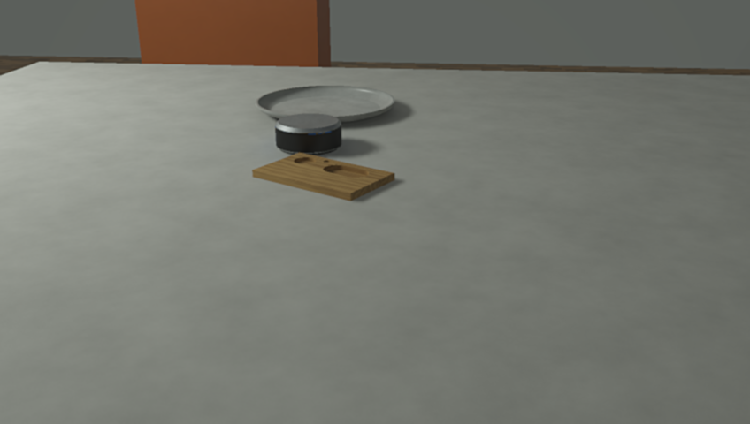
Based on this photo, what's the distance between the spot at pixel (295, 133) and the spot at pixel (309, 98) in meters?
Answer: 0.300
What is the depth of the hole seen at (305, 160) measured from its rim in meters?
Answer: 0.005
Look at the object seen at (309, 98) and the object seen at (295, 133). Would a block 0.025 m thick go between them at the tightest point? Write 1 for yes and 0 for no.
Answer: 1
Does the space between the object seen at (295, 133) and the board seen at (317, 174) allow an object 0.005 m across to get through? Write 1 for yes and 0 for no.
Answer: 1
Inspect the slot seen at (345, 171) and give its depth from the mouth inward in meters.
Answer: 0.007
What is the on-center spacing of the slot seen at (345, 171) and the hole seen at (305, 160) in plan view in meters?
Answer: 0.064
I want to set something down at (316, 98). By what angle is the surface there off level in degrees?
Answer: 2
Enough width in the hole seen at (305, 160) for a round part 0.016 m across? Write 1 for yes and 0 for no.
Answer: 1
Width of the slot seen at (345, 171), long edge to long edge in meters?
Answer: 0.030
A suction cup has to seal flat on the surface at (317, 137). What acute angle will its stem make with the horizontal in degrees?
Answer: 0
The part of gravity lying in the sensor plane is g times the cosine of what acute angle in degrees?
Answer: 21
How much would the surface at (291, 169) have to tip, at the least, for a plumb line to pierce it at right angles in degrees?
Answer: 0
